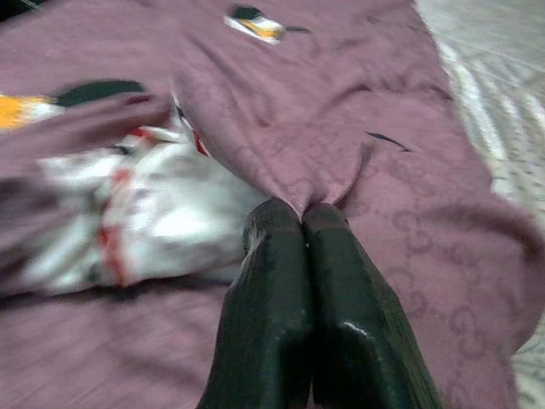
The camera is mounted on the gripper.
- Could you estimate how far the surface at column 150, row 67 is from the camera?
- 41.7 cm
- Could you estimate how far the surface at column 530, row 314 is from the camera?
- 21.1 cm
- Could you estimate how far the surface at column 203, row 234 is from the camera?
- 20.0 cm
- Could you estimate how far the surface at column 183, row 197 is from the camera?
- 21.0 cm
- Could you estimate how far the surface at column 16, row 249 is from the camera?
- 18.7 cm
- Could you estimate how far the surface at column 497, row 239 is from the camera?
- 24.0 cm
